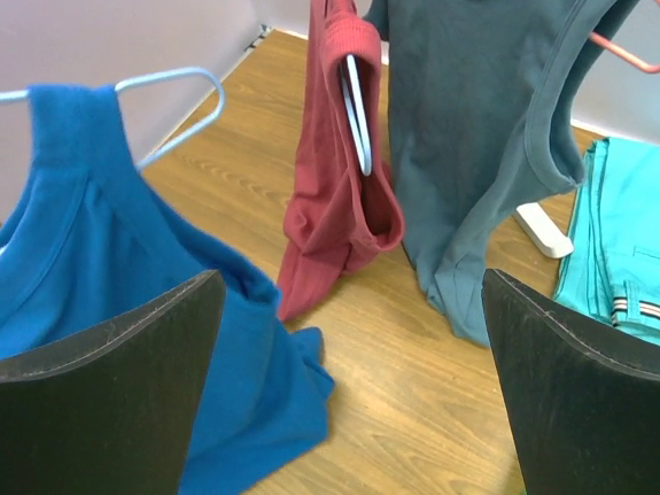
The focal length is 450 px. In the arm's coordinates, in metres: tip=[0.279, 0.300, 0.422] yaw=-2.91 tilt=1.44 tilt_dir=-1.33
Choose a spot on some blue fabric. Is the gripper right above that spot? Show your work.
Blue fabric: at (94, 242)
Spot straight below the gripper: (405, 440)
Error right in the image ≈ -0.170 m
Error up in the image ≈ 0.073 m
Image right, in the arm's axes = (cos(yaw), sin(yaw)) = (cos(-2.91), sin(-2.91)) = (-0.973, -0.230)
Image up, in the arm's axes = (-sin(yaw), cos(yaw)) = (0.230, -0.973)
Move = error right · image right + error up · image up = -0.170 · (-0.973, -0.230) + 0.073 · (0.230, -0.973) = (0.182, -0.032) m
New position = tip + move = (0.279, 0.300) + (0.182, -0.032) = (0.461, 0.268) m
Length of the move = √(0.182² + (-0.032)²) = 0.185 m
Lined up (within 0.02 m)? 0.185 ≥ 0.02, so no
